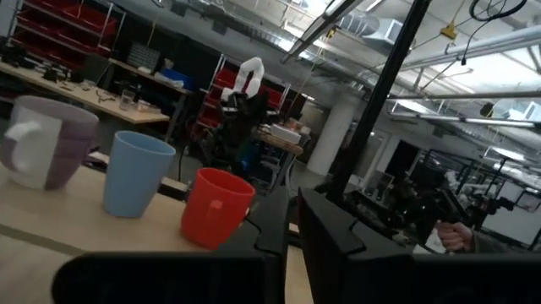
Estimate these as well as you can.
Q: Is the purple-grey mug on the gripper's right or left side?
(1) left
(2) right
A: (1)
Q: Say how far the tool tip is from the blue cup.
(1) 28.8 centimeters
(2) 92.2 centimeters
(3) 51.5 centimeters
A: (1)
Q: Depth to the purple-grey mug, please.
(1) 8.9 centimeters
(2) 4.7 centimeters
(3) 32.2 centimeters
(4) 16.9 centimeters
A: (3)
